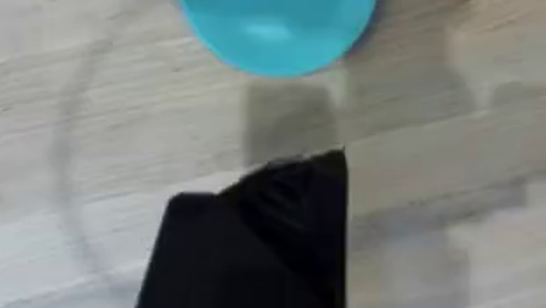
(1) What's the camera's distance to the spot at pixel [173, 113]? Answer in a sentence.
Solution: The camera is 0.389 meters from the spot at pixel [173, 113].
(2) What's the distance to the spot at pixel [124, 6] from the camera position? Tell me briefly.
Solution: About 0.379 meters.
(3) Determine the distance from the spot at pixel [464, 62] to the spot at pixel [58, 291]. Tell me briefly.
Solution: Around 0.282 meters.
